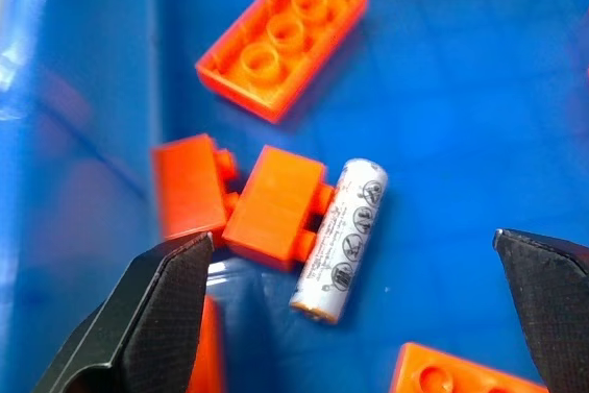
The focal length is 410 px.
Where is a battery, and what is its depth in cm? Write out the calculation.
Location: (332, 266)
Opposite edges: (319, 231), (363, 248)
Size in the image = √((363 − 319)² + (248 − 231)²) = 47 px
Real size ≈ 1.3 cm
Depth = focal length × real size / size in the image = 410 × 1.3 / 47 = 11.3 cm
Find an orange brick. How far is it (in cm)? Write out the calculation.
Location: (286, 190)
Opposite edges: (242, 193), (308, 220)
Size in the image = √((308 − 242)² + (220 − 193)²) = 71 px
Real size ≈ 2.0 cm
Depth = focal length × real size / size in the image = 410 × 2.0 / 71 = 11.5 cm
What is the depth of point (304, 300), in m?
0.108
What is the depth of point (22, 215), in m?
0.077
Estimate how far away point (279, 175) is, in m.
0.120
